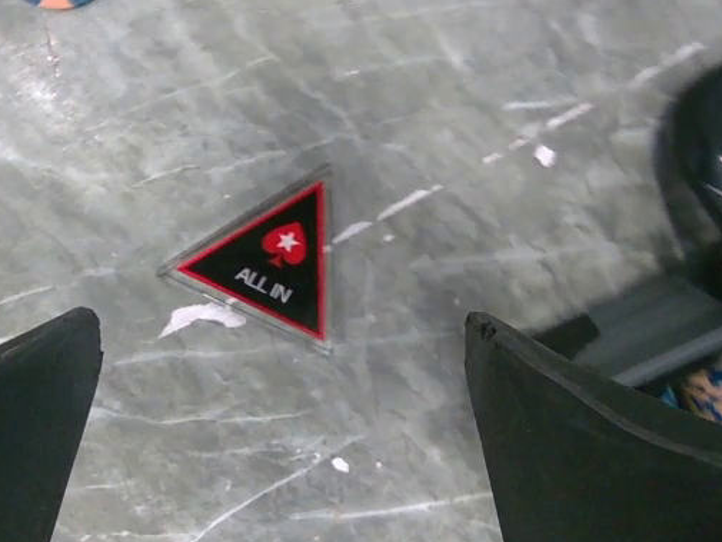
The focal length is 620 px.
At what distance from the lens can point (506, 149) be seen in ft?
0.72

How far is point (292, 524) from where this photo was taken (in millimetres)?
262

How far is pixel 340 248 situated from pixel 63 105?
10.6cm

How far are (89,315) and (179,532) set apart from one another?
15.5cm

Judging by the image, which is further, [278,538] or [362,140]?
[278,538]

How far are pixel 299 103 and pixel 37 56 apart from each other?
0.09m

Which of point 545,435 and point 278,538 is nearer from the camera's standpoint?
point 545,435

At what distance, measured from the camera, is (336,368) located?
0.24m

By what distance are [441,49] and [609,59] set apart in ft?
0.19

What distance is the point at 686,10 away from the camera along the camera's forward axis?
0.687 feet

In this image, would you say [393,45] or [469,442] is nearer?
[393,45]

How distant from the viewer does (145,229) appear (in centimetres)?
21.2

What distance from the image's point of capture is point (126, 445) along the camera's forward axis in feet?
0.79

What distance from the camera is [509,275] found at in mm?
235

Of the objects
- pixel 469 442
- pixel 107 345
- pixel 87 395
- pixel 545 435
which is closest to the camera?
pixel 545 435

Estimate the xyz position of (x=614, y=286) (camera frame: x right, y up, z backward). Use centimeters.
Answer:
(9.4, -0.6, -24.1)

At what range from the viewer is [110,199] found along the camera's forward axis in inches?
8.15

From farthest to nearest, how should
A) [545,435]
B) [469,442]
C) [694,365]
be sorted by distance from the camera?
[469,442] → [694,365] → [545,435]

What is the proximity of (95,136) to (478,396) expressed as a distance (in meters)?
0.15

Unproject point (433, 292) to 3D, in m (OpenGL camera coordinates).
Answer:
(0.026, -0.008, -0.233)

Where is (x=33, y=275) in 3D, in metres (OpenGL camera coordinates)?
(-0.118, -0.002, -0.213)

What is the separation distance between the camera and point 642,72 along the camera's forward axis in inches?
8.45

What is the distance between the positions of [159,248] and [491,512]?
17.7 centimetres
